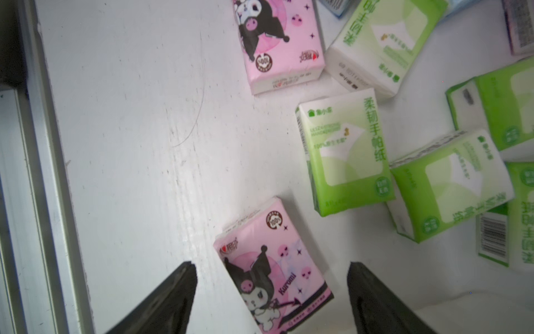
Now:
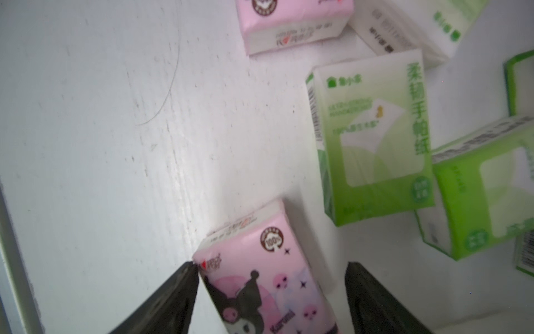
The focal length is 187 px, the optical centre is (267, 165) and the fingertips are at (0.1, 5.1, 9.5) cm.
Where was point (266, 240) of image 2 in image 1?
[270, 221]
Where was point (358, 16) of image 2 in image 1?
[330, 66]
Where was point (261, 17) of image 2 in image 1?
[261, 72]
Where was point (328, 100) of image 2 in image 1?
[310, 125]
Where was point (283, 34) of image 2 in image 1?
[277, 81]
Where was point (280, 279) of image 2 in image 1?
[283, 249]
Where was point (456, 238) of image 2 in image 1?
[415, 224]
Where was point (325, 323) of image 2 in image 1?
[317, 281]
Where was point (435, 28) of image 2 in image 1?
[381, 74]
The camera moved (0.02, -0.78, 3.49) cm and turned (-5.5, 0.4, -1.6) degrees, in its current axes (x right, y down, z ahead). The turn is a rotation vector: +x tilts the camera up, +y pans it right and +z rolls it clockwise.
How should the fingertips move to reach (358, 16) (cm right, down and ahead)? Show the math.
In image 1: (330, 66)
Lens distortion: small
Corrected for the turn = (330, 66) rotated by (5.5, -0.4, 1.6) degrees = (335, 44)
Disparity in y = 44 - 16 = 28 px
Pixels from centre = 44 - 165 = -121 px
Depth = (focal length * move down - pixels from centre * move ahead) / disparity = (187 * (-0.78) - (-121) * 3.49) / 28 = (-145.86 - (-422.29)) / 28 = 276.43 / 28 = 9.9 cm
Right of the camera ≈ 4.8 cm
Down from the camera ≈ -7.4 cm
From the fingertips = (right, down, depth) - fingertips = (4.8, -7.4, 9.9) - (0.1, 5.1, 9.5) = (4.7, -12.5, 0.4) cm
Between the fingers? no
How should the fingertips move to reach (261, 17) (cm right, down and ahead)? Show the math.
In image 1: (261, 72)
Lens distortion: small
Corrected for the turn = (261, 72) rotated by (5.5, -0.4, 1.6) degrees = (262, 48)
Disparity in y = 48 - 17 = 31 px
Pixels from centre = 48 - 165 = -117 px
Depth = (focal length * move down - pixels from centre * move ahead) / disparity = (187 * (-0.78) - (-117) * 3.49) / 31 = (-145.86 - (-408.33)) / 31 = 262.47 / 31 = 8.5 cm
Right of the camera ≈ -0.3 cm
Down from the camera ≈ -6.3 cm
From the fingertips = (right, down, depth) - fingertips = (-0.3, -6.3, 8.5) - (0.1, 5.1, 9.5) = (-0.4, -11.4, -1.0) cm
Between the fingers? no
